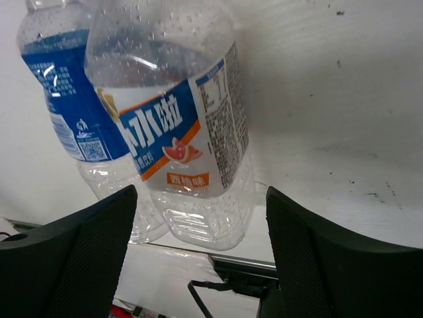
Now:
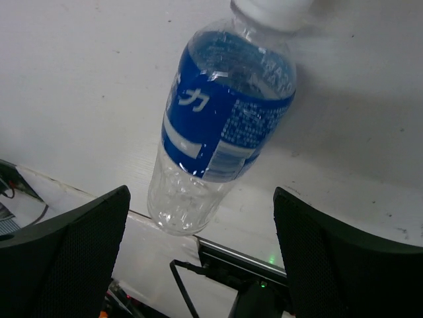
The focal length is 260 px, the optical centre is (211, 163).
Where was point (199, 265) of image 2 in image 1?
[220, 281]
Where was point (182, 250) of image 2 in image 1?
[201, 270]
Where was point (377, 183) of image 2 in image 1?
[323, 153]
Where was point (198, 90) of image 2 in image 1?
moved
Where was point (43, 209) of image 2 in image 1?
hidden
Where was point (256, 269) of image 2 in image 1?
[271, 273]
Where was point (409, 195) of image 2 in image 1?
[357, 155]
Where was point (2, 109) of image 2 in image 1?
[17, 177]
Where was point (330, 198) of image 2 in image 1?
[292, 180]
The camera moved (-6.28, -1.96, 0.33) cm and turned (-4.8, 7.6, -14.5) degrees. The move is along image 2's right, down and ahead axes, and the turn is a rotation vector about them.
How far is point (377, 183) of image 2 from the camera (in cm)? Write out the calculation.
Match in image 1: (323, 153)
Lens distortion: small
With the camera's turn undone = (323, 153) rotated by (4.8, -7.6, 14.5) degrees = (286, 155)
Shift in x = 286 - 377 = -91 px
Pixels from centre = 286 - 211 = 75 px
Depth = (focal length * move right - pixels from centre * move ahead) / shift = (260 * (-6.28) - 75 * 0.33) / (-91) = (-1632.8 - 24.75) / (-91) = -1657.55 / (-91) = 18.2 cm
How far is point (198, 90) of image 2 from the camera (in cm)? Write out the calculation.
Match in image 1: it moved, so can't triangulate
Depth by eye ~ 11.5 cm
